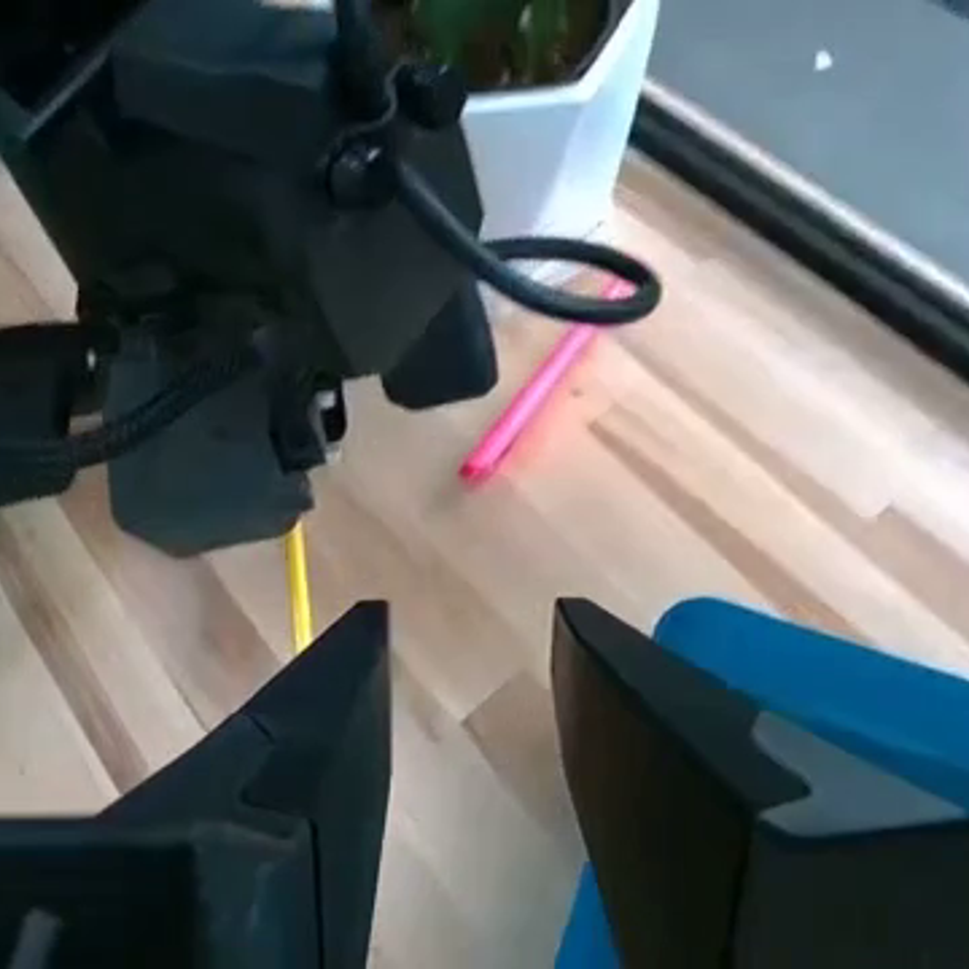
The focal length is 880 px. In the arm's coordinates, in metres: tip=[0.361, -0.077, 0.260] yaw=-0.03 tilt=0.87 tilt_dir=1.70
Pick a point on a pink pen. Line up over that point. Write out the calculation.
Pink pen: at (528, 402)
Going straight down, the gripper lands at: (554, 852)
Offset right in the picture ≈ 0.004 m
Offset up in the picture ≈ 0.197 m
Picture right, in the arm's axes = (cos(yaw), sin(yaw)) = (cos(-0.03), sin(-0.03)) = (1.000, -0.030)
Picture up, in the arm's axes = (-sin(yaw), cos(yaw)) = (0.030, 1.000)
Move = offset right × picture right + offset up × picture up = 0.004 × (1.000, -0.030) + 0.197 × (0.030, 1.000) = (0.010, 0.197) m
New position = tip + move = (0.361, -0.077) + (0.010, 0.197) = (0.371, 0.120) m
Distance to move = √(0.010² + 0.197²) = 0.197 m
Lined up before the move (within 0.02 m)? 0.197 ≥ 0.02, so no
